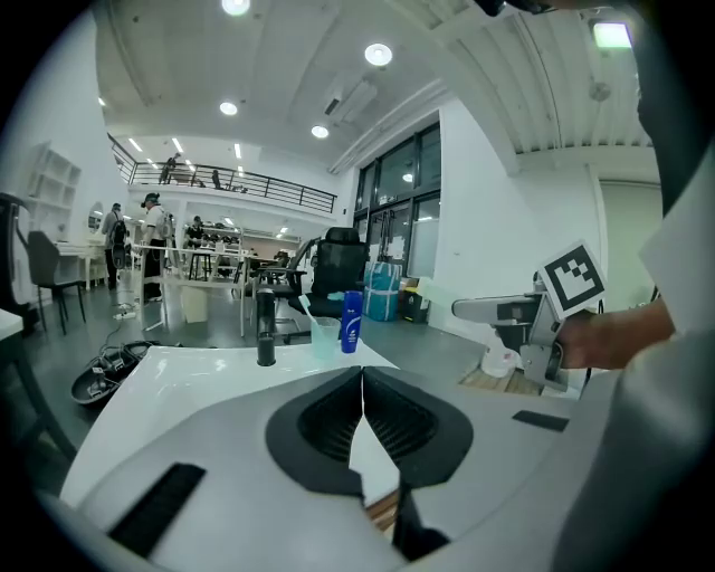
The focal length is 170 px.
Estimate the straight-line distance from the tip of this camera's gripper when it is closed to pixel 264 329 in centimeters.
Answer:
24.0

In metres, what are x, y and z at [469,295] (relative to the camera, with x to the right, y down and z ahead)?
(1.613, 0.147, 2.202)

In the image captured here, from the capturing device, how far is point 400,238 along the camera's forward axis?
376.5cm

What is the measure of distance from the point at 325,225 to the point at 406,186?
310.3cm

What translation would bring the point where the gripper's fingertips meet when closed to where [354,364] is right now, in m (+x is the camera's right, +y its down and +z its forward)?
(-0.019, 0.151, 0.301)

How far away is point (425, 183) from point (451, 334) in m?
3.166

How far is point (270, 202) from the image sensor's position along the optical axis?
449.6 centimetres

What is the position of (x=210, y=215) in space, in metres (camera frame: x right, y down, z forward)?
(-4.681, -2.229, 4.089)

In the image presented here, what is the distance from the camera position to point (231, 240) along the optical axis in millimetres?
4443

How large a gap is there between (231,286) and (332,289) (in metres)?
1.005

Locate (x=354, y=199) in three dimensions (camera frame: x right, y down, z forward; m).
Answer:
(-0.140, -2.881, 5.281)

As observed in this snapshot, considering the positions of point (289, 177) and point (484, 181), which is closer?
point (484, 181)

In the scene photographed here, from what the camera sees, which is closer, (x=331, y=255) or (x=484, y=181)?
(x=331, y=255)

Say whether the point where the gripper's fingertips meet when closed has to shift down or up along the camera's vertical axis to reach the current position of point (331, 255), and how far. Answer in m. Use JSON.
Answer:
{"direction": "up", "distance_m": 0.345}

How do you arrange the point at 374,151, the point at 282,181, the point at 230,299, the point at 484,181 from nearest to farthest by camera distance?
the point at 484,181
the point at 230,299
the point at 374,151
the point at 282,181

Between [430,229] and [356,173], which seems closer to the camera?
[430,229]

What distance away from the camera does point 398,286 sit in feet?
8.231

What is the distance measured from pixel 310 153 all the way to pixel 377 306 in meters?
5.829

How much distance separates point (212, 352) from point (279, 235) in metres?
7.117

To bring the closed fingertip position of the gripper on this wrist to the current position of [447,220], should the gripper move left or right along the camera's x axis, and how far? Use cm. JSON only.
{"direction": "right", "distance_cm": 146.0}

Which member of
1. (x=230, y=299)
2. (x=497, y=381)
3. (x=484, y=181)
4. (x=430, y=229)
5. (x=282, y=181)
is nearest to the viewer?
(x=497, y=381)

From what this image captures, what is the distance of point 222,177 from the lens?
391.9 cm

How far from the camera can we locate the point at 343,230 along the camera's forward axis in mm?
1614

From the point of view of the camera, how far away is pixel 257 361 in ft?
1.106

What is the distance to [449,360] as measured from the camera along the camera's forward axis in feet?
4.716

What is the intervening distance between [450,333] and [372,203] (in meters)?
4.041

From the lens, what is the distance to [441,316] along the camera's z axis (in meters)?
2.430
